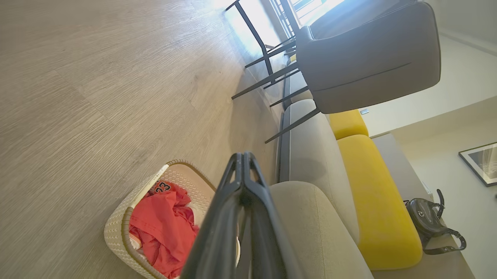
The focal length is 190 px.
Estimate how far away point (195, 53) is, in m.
0.97
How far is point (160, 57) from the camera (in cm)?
75.5
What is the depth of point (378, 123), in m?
2.56
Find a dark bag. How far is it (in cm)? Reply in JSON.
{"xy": [425, 217], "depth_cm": 147.3}
